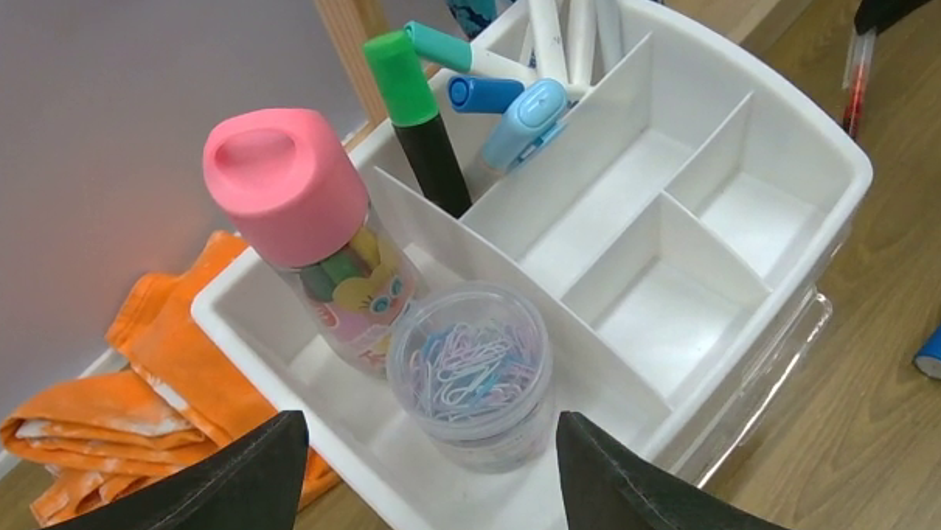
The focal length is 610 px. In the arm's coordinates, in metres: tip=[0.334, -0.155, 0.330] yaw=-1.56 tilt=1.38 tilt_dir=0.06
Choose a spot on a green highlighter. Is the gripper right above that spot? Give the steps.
Green highlighter: at (412, 104)
Spot straight below the gripper: (503, 523)
Offset right in the picture ≈ -0.015 m
Offset up in the picture ≈ 0.144 m
Picture right, in the arm's axes = (cos(yaw), sin(yaw)) = (cos(-1.56), sin(-1.56)) = (0.011, -1.000)
Picture up, in the arm's axes = (-sin(yaw), cos(yaw)) = (1.000, 0.011)
Move = offset right × picture right + offset up × picture up = -0.015 × (0.011, -1.000) + 0.144 × (1.000, 0.011) = (0.144, 0.017) m
New position = tip + move = (0.334, -0.155) + (0.144, 0.017) = (0.478, -0.138) m
Distance to move = √(0.144² + 0.017²) = 0.145 m
Lined up (within 0.02 m)? 0.145 ≥ 0.02, so no
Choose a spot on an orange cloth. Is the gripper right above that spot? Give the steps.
Orange cloth: at (115, 431)
Spot straight below the gripper: (503, 523)
Offset right in the picture ≈ -0.323 m
Offset up in the picture ≈ 0.116 m
Picture right, in the arm's axes = (cos(yaw), sin(yaw)) = (cos(-1.56), sin(-1.56)) = (0.011, -1.000)
Picture up, in the arm's axes = (-sin(yaw), cos(yaw)) = (1.000, 0.011)
Move = offset right × picture right + offset up × picture up = -0.323 × (0.011, -1.000) + 0.116 × (1.000, 0.011) = (0.112, 0.324) m
New position = tip + move = (0.334, -0.155) + (0.112, 0.324) = (0.446, 0.169) m
Distance to move = √(0.112² + 0.324²) = 0.343 m
Lined up (within 0.02 m)? 0.343 ≥ 0.02, so no
